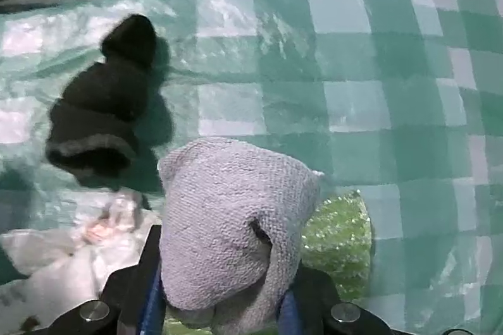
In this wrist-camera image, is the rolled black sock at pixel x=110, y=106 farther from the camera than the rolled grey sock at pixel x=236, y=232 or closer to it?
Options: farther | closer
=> farther
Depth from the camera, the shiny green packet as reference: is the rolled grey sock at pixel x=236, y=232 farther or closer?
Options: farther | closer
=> closer
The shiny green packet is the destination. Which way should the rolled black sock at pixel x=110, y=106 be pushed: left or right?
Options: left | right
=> right
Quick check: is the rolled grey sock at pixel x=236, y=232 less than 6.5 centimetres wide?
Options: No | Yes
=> Yes
